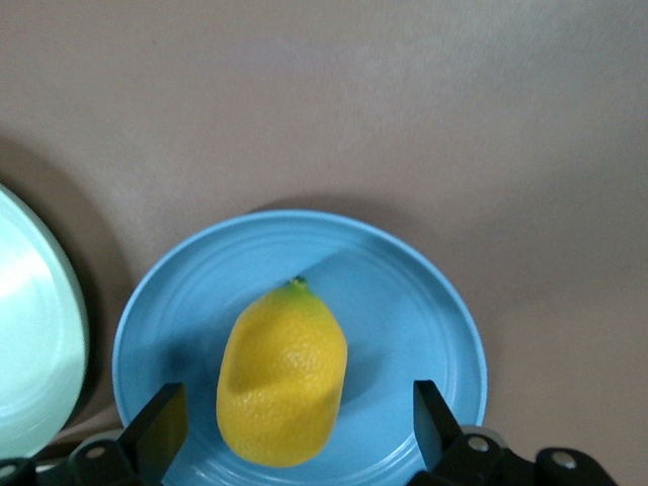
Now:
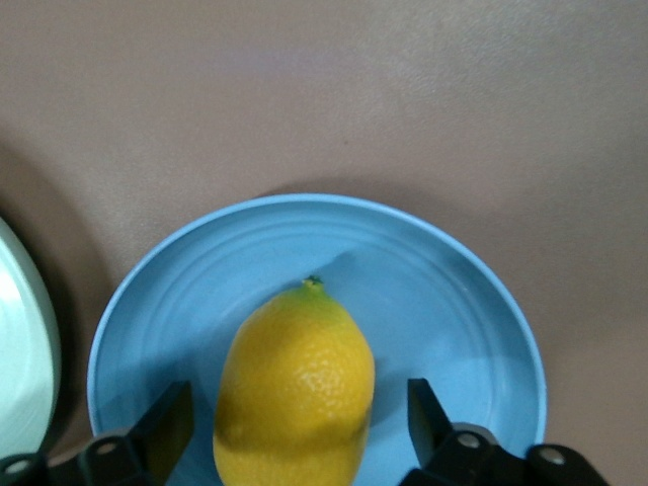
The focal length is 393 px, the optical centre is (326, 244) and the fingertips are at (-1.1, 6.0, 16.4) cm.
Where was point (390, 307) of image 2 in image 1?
[363, 301]
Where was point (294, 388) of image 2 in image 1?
[281, 363]
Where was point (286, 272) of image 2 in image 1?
[277, 272]
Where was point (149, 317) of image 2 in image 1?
[163, 307]
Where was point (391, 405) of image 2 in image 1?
[364, 383]
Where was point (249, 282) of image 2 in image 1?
[247, 279]
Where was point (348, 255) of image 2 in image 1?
[329, 259]
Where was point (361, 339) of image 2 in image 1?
[337, 328]
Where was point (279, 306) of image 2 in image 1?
[271, 300]
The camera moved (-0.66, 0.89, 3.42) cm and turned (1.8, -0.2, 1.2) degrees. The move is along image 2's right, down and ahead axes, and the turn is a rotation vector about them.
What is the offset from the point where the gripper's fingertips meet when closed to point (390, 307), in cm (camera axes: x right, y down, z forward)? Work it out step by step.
Match in image 1: (363, 301)
Lens distortion: small
With the camera's turn undone = (363, 301) rotated by (-1.8, 0.2, -1.2) degrees = (366, 313)
Disparity in x = 366 - 390 = -24 px
Pixels from centre = 366 - 326 = 40 px
Depth = (focal length * move right - pixels from centre * move ahead) / disparity = (393 * (-0.66) - 40 * 3.42) / (-24) = (-259.38 - 136.8) / (-24) = -396.18 / (-24) = 16.5 cm
Right of the camera = (x - centre x) * depth / focal length = (390 - 326) * 16.5 / 393 = 2.7 cm
Down from the camera = (y - centre y) * depth / focal length = (307 - 244) * 16.5 / 393 = 2.6 cm
From the fingertips = (right, down, depth) - fingertips = (2.7, 2.6, 16.5) - (-1.1, 6.0, 16.4) = (3.8, -3.4, 0.1) cm
Between the fingers? no
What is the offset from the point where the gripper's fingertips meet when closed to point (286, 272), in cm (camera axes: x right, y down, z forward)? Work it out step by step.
Match in image 1: (277, 272)
Lens distortion: small
With the camera's turn undone = (277, 272) rotated by (-1.8, 0.2, -1.2) degrees = (279, 285)
Disparity in y = 285 - 272 = 13 px
Pixels from centre = 285 - 244 = 41 px
Depth = (focal length * move down - pixels from centre * move ahead) / disparity = (393 * 0.89 - 41 * 3.42) / 13 = (349.77 - 140.22) / 13 = 209.55 / 13 = 16.1 cm
Right of the camera = (x - centre x) * depth / focal length = (286 - 326) * 16.1 / 393 = -1.6 cm
Down from the camera = (y - centre y) * depth / focal length = (272 - 244) * 16.1 / 393 = 1.1 cm
From the fingertips = (right, down, depth) - fingertips = (-1.6, 1.1, 16.1) - (-1.1, 6.0, 16.4) = (-0.5, -4.9, -0.3) cm
Between the fingers? no
